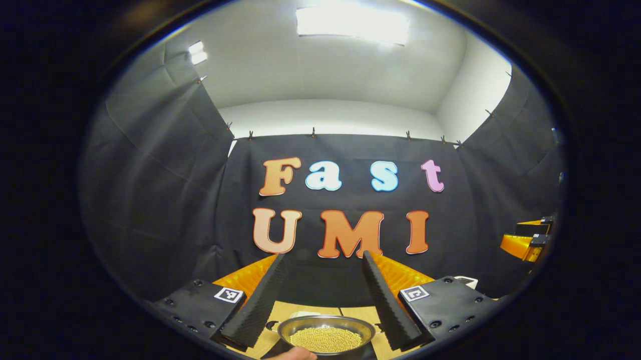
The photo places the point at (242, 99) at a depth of 256.3 cm.
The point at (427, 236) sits 76.5 cm from the camera.
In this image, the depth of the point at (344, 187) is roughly 96.4 cm.
